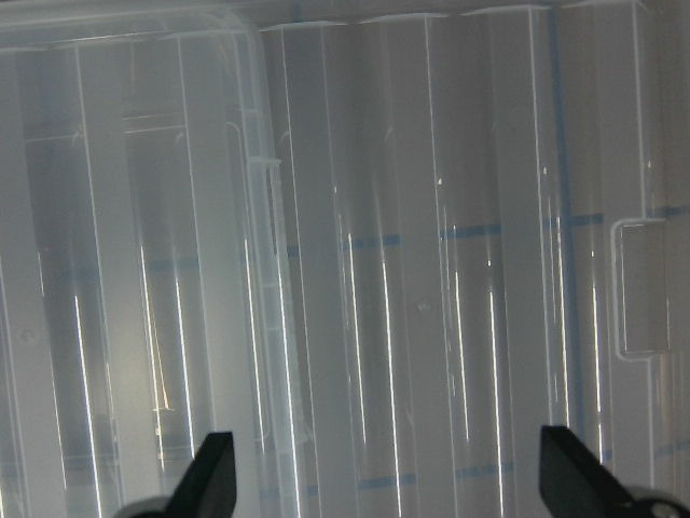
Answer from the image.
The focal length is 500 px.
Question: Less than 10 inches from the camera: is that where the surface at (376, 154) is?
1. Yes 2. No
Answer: 2

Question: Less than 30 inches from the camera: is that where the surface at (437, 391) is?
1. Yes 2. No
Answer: 1

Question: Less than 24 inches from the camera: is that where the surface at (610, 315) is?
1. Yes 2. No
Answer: 1

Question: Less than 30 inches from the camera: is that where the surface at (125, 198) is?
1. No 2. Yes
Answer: 2

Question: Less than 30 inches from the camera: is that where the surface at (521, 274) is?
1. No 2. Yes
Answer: 2

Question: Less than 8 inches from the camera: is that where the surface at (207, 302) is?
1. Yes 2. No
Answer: 2

